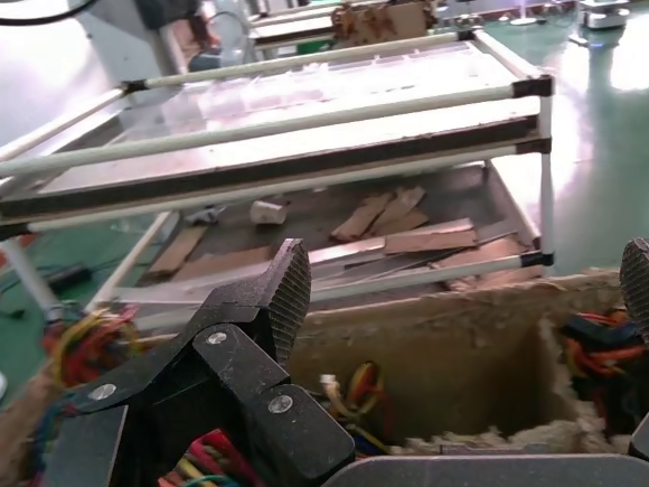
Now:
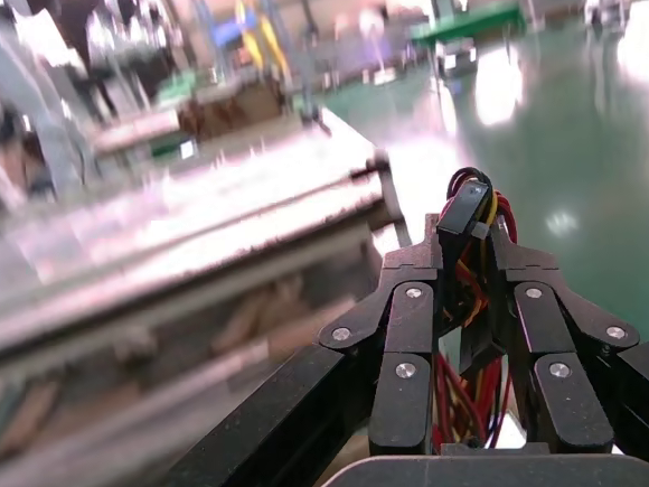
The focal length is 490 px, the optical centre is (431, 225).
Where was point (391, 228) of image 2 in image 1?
[536, 158]
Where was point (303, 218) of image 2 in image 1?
[455, 123]
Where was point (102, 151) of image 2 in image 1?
[260, 40]
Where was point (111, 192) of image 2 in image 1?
[275, 70]
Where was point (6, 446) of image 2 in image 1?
[159, 269]
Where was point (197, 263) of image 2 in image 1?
[352, 142]
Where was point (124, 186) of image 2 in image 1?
[287, 68]
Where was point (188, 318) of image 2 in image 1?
[312, 202]
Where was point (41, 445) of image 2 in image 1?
[185, 273]
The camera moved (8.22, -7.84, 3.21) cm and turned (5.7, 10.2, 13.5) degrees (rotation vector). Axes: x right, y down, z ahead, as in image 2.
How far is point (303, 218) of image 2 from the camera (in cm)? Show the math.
In image 1: (455, 123)
Lens distortion: small
Without the rotation = (455, 123) rotated by (-5.7, -10.2, -13.5) degrees = (350, 179)
Shift in x = 350 − 303 = 47 px
Pixels from centre = 350 − 431 = -81 px
Depth = (focal length × move right − pixels from centre × move ahead) ÷ shift = (490 × 8.22 − (-81) × 3.21) ÷ 47 = (4027.8 − (-260.01)) ÷ 47 = 4287.81 ÷ 47 = 91.2 cm
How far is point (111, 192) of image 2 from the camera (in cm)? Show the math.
In image 1: (275, 70)
Lens distortion: small
Without the rotation = (275, 70) rotated by (-5.7, -10.2, -13.5) degrees = (149, 165)
Shift in x = 149 − 111 = 38 px
Pixels from centre = 149 − 431 = -282 px
Depth = (focal length × move right − pixels from centre × move ahead) ÷ shift = (490 × 8.22 − (-282) × 3.21) ÷ 38 = (4027.8 − (-905.22)) ÷ 38 = 4933.02 ÷ 38 = 129.8 cm
